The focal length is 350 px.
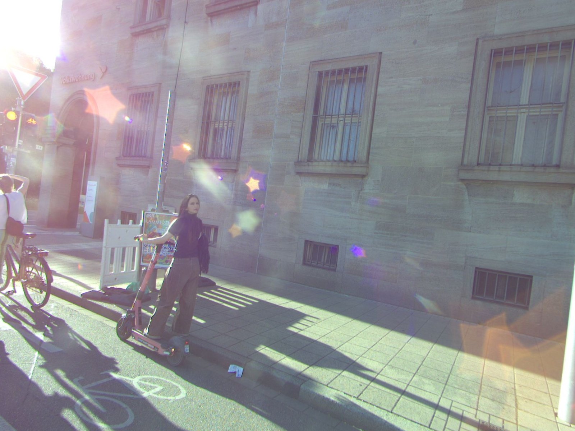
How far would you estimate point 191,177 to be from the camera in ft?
32.0

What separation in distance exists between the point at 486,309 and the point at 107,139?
466 inches

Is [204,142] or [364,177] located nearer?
[364,177]

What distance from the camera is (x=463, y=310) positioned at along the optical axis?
19.8 ft

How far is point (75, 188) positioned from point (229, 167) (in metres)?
9.21

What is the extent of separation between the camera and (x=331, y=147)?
26.0 feet

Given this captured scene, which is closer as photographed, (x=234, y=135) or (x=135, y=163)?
(x=234, y=135)

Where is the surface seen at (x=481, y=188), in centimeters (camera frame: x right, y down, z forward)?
(331, -44, 605)

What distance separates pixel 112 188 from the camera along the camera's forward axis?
11.6 m

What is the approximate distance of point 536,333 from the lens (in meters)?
5.48

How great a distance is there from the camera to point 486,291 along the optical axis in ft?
19.6

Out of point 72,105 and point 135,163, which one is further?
point 72,105

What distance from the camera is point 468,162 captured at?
6.16 m

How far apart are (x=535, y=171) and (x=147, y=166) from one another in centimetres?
956

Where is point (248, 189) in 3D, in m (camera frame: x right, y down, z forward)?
(-0.94, -0.61, 8.67)

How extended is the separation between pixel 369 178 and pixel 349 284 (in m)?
2.11

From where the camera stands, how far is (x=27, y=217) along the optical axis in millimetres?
4913

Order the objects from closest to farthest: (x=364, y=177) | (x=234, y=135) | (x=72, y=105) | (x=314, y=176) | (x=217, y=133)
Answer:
1. (x=364, y=177)
2. (x=314, y=176)
3. (x=234, y=135)
4. (x=217, y=133)
5. (x=72, y=105)

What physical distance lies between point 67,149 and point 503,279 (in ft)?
49.6

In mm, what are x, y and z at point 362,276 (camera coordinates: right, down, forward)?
(1480, 1170, 7028)

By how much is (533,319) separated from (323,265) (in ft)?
12.3

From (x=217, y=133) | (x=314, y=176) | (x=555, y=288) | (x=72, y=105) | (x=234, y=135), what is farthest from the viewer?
(x=72, y=105)

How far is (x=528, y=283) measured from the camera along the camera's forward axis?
225 inches
